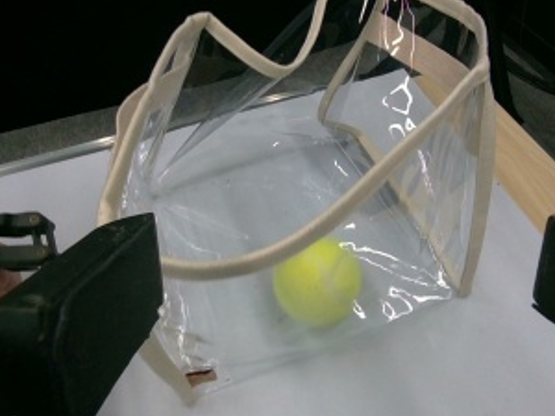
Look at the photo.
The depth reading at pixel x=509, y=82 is 1406 mm.
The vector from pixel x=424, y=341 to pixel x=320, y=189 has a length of 175 mm.
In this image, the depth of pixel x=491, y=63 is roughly 1297 mm.
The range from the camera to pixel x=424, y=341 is 319 mm.
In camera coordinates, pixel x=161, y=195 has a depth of 422 mm.
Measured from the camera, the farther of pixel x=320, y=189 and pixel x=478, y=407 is pixel x=320, y=189.
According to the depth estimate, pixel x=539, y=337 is 312 mm from the camera.
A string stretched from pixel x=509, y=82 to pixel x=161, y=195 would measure 1457 mm.
